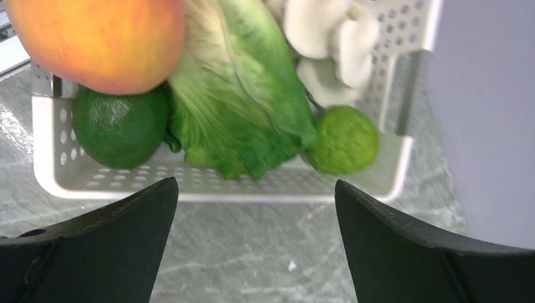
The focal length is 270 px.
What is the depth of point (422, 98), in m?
0.36
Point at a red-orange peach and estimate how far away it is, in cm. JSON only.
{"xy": [101, 38], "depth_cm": 11.8}
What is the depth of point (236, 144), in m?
0.21
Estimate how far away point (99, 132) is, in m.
0.18
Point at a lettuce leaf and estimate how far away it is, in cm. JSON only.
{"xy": [240, 106], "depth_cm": 19.4}
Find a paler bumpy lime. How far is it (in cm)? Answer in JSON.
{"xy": [344, 140], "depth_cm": 25.0}
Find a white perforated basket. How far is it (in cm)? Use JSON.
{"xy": [221, 187], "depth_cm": 22.2}
